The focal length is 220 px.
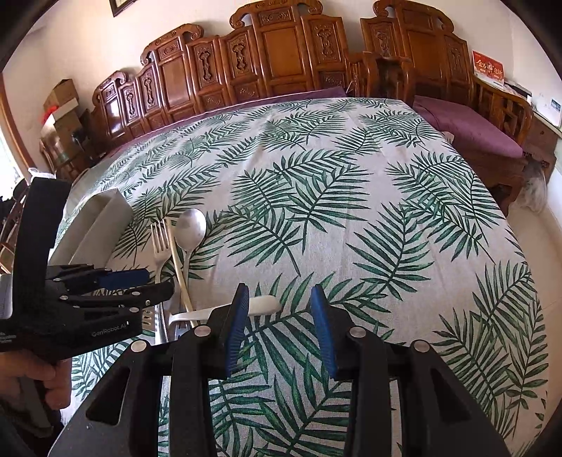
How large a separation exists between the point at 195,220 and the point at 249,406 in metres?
0.20

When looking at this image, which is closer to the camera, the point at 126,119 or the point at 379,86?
the point at 379,86

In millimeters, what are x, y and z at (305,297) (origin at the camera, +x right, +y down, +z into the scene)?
(21, 48, 167)

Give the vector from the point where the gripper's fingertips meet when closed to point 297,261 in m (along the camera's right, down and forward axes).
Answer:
(0.015, -0.015, 0.061)

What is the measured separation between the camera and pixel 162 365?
6.2 centimetres

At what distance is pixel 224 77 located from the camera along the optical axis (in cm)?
98.5

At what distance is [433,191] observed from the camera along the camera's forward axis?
0.21m

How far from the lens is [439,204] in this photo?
19.6 centimetres

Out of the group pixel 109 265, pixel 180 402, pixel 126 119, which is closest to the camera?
pixel 180 402

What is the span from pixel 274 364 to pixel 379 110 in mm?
523

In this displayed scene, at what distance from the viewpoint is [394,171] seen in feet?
0.81

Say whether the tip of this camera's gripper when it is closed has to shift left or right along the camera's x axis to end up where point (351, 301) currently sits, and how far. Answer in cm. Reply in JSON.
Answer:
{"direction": "right", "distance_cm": 5.5}

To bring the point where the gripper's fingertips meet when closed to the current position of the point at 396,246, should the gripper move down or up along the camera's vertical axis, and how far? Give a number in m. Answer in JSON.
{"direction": "up", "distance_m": 0.028}

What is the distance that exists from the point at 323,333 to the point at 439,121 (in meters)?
0.82

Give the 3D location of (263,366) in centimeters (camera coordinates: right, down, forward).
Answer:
(-1.1, 9.3, 13.6)

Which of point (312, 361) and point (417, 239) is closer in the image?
point (312, 361)

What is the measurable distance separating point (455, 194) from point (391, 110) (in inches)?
12.41

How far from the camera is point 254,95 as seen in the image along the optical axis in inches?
40.79

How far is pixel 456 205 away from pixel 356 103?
0.39 m

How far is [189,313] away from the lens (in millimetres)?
165

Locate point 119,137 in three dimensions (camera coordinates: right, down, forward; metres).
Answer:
(-1.336, -0.829, 1.298)

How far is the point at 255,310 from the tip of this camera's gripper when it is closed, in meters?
0.04

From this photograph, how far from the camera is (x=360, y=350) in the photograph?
0.211 ft

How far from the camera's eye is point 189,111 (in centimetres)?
114.1

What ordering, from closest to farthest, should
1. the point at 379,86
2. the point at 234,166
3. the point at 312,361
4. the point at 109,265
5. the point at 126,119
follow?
the point at 312,361, the point at 109,265, the point at 234,166, the point at 379,86, the point at 126,119

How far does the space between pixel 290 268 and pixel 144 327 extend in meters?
0.16

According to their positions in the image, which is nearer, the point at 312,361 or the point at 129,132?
the point at 312,361
